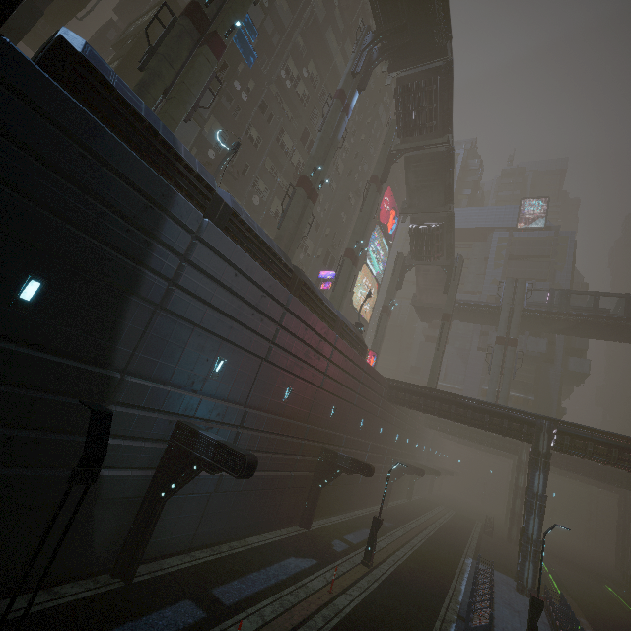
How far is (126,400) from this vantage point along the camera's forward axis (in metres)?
9.83

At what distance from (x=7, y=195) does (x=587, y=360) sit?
2462 inches

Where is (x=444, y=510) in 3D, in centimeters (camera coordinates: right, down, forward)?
(1844, 2791, 4522)

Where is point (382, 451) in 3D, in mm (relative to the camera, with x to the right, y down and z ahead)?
(6763, 13777, 32062)

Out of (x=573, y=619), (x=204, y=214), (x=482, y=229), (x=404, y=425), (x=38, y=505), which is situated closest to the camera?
(x=38, y=505)

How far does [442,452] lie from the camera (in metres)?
68.0

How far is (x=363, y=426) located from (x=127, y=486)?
20456 millimetres

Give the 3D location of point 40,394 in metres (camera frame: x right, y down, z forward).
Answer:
(-7.00, 2.02, 8.04)

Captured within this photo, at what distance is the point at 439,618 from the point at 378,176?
34.0m

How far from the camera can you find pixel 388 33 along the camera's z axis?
2623 cm

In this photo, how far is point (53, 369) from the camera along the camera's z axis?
816 cm

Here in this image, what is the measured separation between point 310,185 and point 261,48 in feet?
46.1

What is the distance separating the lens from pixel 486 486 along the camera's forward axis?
6988 centimetres

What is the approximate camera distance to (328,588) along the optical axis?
13789mm

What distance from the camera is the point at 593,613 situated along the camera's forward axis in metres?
26.5

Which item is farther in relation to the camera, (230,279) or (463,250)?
(463,250)

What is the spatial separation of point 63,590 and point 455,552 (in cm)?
2811

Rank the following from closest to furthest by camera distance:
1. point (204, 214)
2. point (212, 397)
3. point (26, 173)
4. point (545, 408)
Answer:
point (26, 173) < point (204, 214) < point (212, 397) < point (545, 408)

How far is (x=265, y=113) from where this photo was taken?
92.5ft

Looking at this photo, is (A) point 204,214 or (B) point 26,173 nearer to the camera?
(B) point 26,173

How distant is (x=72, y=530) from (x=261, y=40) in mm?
34377

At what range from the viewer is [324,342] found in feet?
64.4
